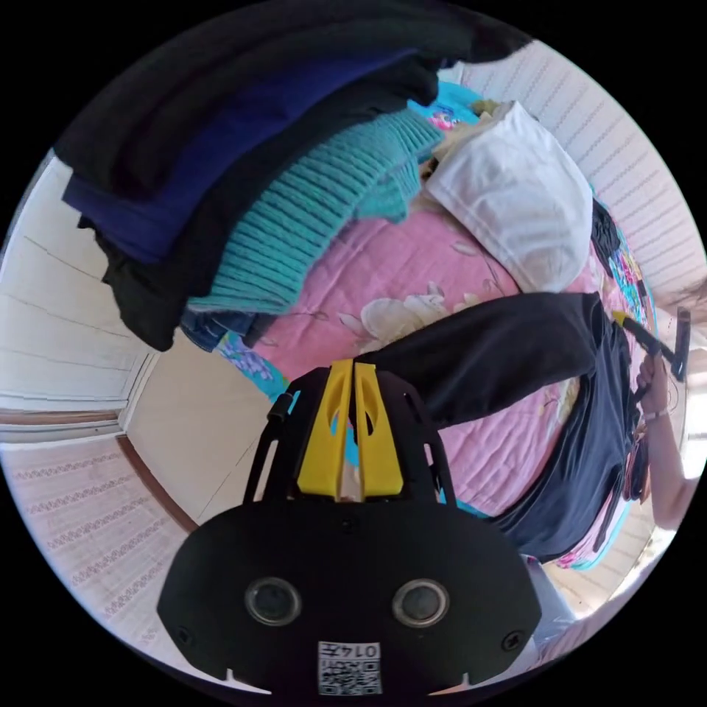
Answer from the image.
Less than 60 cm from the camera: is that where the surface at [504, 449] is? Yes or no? Yes.
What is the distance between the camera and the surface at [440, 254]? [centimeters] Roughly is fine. 24 cm.
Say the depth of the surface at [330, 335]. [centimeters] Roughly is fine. 23 cm.
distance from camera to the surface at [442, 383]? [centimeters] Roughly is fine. 21 cm.
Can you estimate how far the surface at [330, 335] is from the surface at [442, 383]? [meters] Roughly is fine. 0.13 m.
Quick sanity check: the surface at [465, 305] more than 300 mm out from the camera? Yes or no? No.
